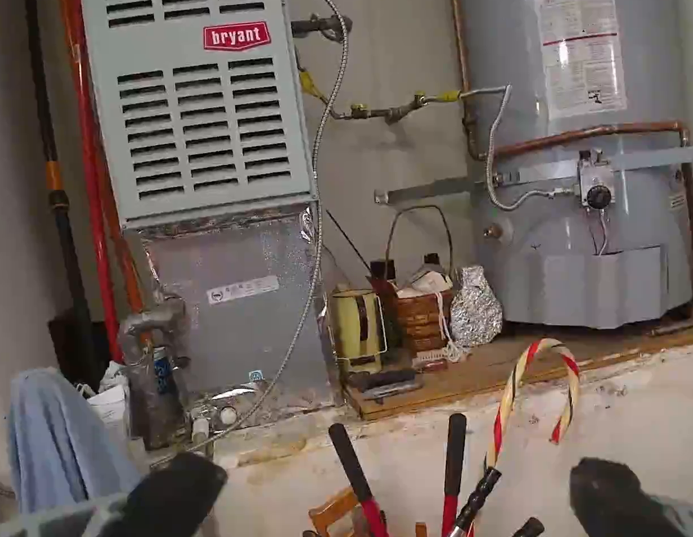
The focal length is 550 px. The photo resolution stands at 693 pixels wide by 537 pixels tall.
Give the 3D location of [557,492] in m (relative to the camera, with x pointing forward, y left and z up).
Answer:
(1.204, -0.500, -0.525)

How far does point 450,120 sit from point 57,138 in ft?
3.87

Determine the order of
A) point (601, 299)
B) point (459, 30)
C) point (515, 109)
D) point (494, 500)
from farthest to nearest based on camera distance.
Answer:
point (459, 30) > point (515, 109) > point (601, 299) > point (494, 500)

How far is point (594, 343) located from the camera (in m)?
1.32

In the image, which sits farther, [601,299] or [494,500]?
[601,299]

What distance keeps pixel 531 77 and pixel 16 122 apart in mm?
1249

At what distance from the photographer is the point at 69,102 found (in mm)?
1514

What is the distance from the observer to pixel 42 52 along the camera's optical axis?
1.49 metres

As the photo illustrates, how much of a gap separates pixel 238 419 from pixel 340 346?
29.8cm

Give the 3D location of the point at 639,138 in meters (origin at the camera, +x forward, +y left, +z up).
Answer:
(1.276, -0.703, 0.327)

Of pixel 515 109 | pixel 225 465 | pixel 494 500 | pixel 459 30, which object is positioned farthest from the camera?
pixel 459 30

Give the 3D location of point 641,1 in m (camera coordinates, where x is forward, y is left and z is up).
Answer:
(1.280, -0.715, 0.673)

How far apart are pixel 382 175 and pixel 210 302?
0.85 m

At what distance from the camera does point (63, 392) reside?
0.72 meters

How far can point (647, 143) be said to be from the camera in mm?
1281

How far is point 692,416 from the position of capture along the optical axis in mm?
1274

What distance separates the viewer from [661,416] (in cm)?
124.8

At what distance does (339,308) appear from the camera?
4.339 feet

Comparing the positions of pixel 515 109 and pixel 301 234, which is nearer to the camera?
pixel 301 234

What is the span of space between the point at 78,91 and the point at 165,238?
1.914 ft

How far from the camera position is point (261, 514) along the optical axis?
3.471ft

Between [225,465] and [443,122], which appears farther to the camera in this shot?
[443,122]

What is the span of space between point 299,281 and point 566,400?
0.66 meters
